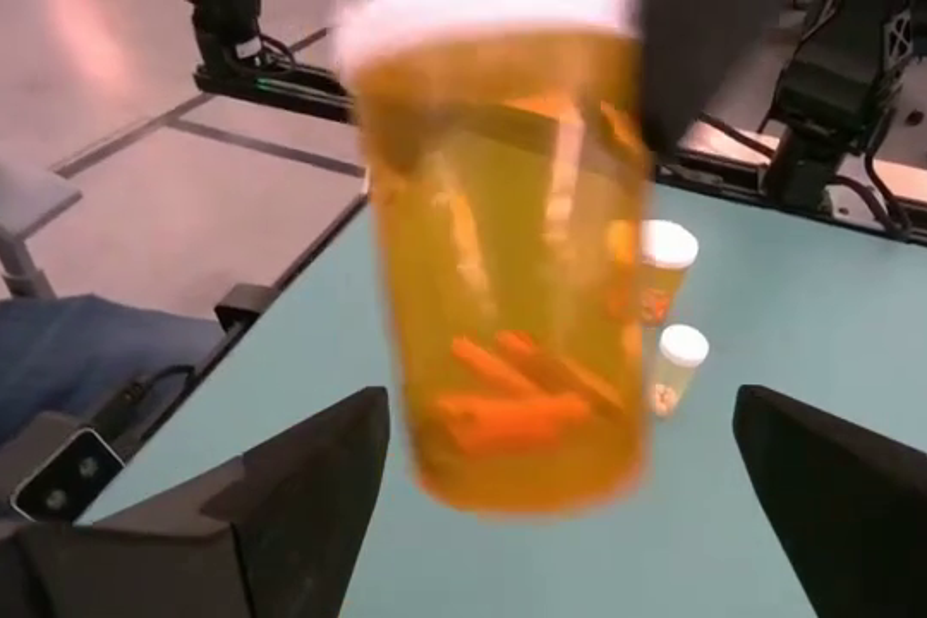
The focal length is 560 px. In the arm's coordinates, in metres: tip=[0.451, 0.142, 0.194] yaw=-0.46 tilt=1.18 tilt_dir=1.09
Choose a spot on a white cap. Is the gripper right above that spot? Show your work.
White cap: pixel (682, 344)
Spot straight below the gripper: (561, 405)
Error right in the picture ≈ 0.097 m
Error up in the picture ≈ 0.153 m
Picture right, in the arm's axes = (cos(yaw), sin(yaw)) = (cos(-0.46), sin(-0.46)) = (0.896, -0.444)
Picture up, in the arm's axes = (-sin(yaw), cos(yaw)) = (0.444, 0.896)
Move = error right * picture right + error up * picture up = 0.097 * (0.896, -0.444) + 0.153 * (0.444, 0.896) = (0.155, 0.094) m
Target = tip + move = (0.451, 0.142) + (0.155, 0.094) = (0.606, 0.236) m
Length of the move = sqrt(0.155^2 + 0.094^2) = 0.181 m
Lined up (within 0.02 m)? 0.181 >= 0.02, so no
